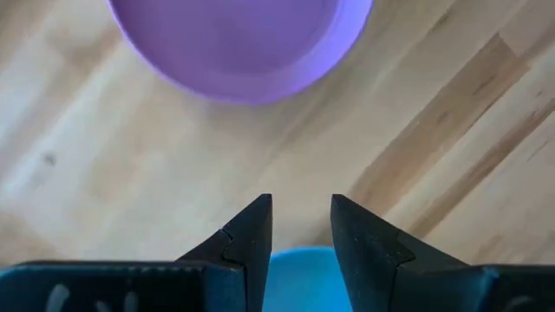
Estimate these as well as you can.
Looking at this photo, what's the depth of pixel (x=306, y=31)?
22.6 centimetres
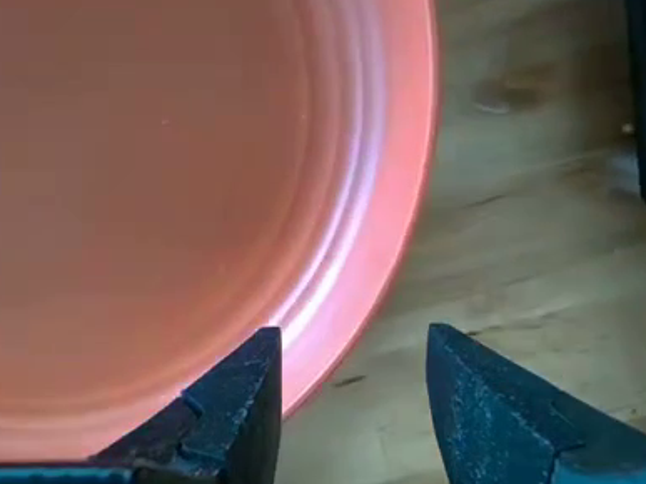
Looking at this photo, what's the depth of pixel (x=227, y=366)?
8.3 centimetres
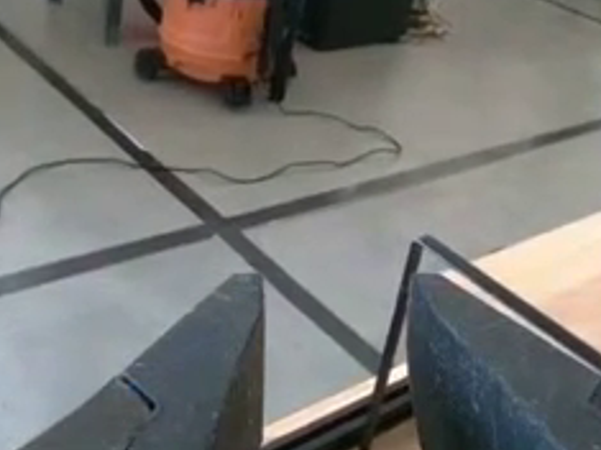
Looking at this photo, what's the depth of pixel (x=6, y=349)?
185.1 centimetres
